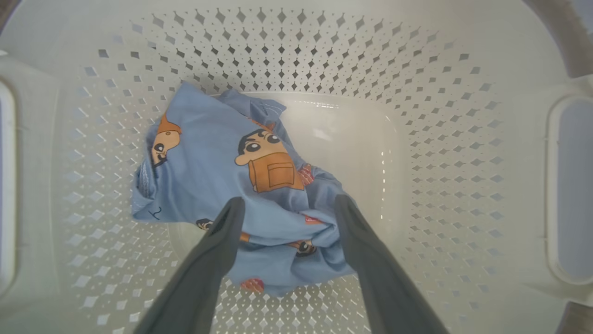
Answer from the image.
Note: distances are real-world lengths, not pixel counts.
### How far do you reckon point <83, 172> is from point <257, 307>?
15.3 cm

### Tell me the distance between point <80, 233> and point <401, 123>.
22.9 cm

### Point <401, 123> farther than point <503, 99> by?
6.8 cm

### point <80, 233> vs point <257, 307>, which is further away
Point <257, 307>

